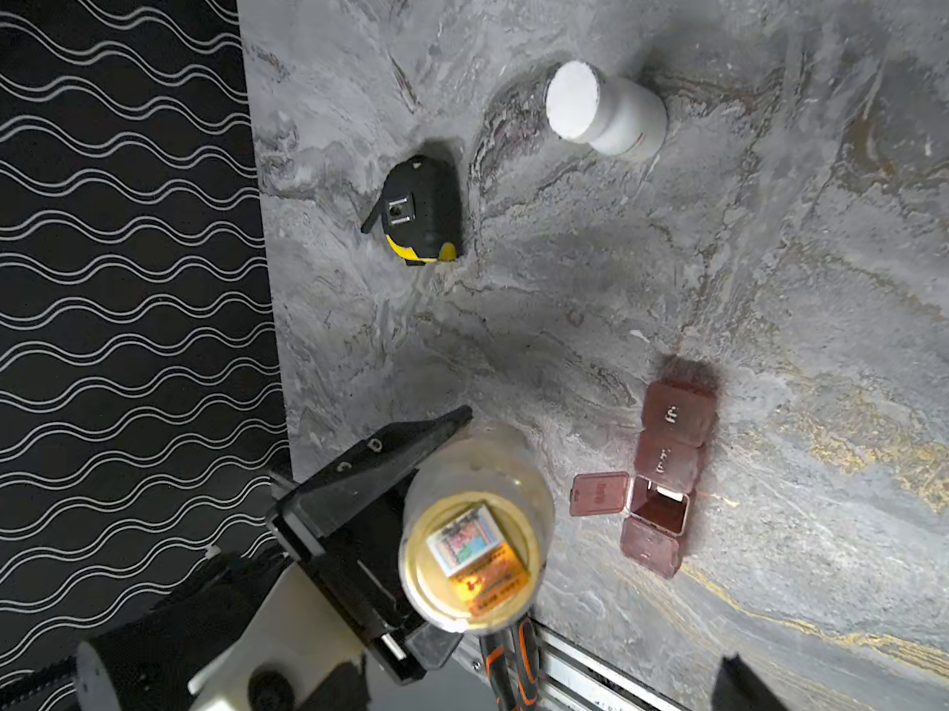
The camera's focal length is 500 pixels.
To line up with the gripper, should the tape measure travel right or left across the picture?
right

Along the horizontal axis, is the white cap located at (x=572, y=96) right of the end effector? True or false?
true

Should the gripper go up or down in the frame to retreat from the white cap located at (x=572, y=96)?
down

